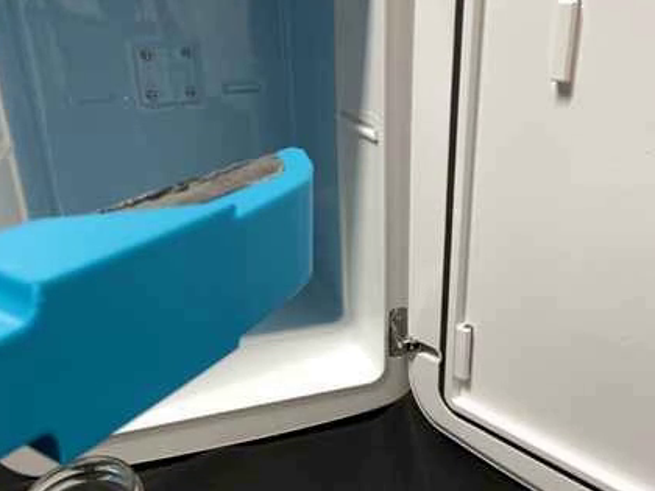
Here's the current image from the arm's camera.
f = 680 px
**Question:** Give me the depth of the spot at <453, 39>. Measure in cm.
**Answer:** 33.9 cm.

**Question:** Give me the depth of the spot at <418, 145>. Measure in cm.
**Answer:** 37.4 cm.

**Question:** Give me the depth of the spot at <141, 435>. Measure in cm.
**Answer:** 40.7 cm.

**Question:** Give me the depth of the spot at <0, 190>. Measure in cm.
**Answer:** 37.5 cm.

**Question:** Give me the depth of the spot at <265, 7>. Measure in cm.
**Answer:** 53.2 cm.

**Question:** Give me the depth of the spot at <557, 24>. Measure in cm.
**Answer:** 29.8 cm.

